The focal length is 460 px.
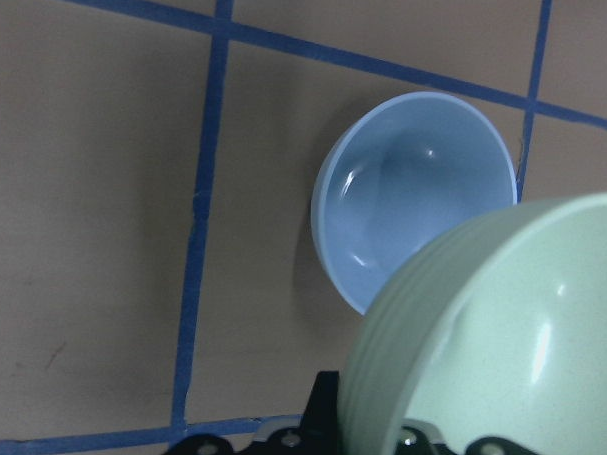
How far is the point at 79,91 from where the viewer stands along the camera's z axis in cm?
24.2

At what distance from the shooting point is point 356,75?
297 mm

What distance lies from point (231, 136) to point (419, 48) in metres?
0.143

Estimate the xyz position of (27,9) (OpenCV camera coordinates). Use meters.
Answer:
(-0.136, -0.107, 0.230)

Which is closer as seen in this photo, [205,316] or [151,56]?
[151,56]

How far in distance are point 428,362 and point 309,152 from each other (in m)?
0.206

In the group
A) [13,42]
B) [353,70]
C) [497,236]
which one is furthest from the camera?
[353,70]

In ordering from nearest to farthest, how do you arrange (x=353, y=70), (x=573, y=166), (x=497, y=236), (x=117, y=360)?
1. (x=497, y=236)
2. (x=117, y=360)
3. (x=353, y=70)
4. (x=573, y=166)

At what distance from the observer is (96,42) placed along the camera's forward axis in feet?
0.795

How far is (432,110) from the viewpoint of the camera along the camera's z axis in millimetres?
268

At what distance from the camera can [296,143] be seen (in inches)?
11.33

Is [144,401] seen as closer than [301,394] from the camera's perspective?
Yes

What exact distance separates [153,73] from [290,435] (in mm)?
209

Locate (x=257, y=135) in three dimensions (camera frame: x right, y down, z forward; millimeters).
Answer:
(-27, -55, 278)

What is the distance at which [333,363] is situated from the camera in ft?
1.040

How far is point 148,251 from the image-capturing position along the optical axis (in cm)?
26.4

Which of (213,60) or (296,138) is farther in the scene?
(296,138)

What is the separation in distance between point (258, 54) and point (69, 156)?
119mm

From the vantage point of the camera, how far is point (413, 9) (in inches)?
12.10

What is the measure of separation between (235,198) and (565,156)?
0.273 meters

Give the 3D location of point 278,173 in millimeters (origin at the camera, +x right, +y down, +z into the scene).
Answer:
(-15, -33, 286)

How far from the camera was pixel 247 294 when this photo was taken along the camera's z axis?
28.8 cm

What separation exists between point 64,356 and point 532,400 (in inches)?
9.11
